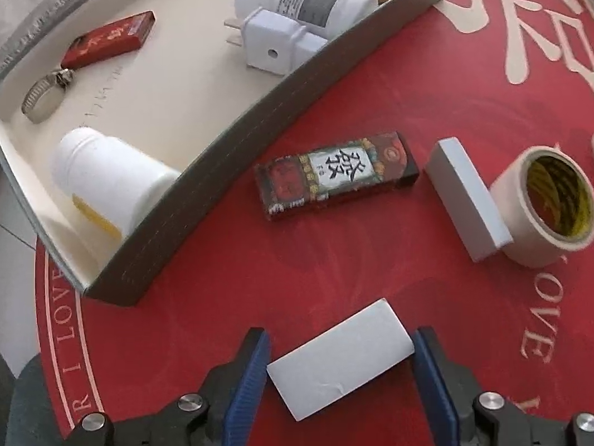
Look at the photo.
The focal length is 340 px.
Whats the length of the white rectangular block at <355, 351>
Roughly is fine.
Approx. 50 mm

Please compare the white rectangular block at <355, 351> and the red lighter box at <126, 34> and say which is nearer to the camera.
The white rectangular block

